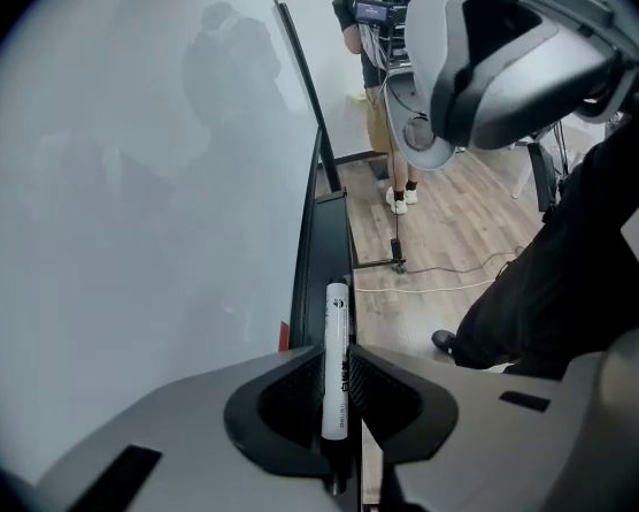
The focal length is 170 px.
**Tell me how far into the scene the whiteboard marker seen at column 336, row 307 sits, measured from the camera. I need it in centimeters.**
11

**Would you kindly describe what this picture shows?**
A gripper with black fingertips is positioned around a white marker on the dark tray of a whiteboard, with another robot arm and people standing on a wooden floor nearby.

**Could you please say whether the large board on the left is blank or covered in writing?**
It looks blank.

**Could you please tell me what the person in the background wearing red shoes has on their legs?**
Tan shorts, but the shoes are white.

